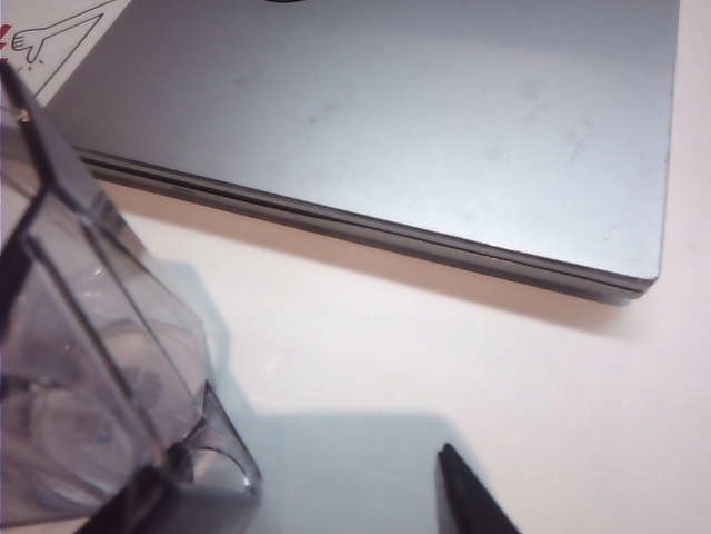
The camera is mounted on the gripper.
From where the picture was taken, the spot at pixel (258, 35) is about 0.208 metres away.
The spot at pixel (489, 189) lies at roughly 0.166 metres from the camera.
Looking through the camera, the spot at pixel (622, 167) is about 0.167 metres away.
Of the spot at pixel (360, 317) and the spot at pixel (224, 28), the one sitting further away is the spot at pixel (224, 28).
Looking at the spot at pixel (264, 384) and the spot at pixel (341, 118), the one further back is the spot at pixel (341, 118).
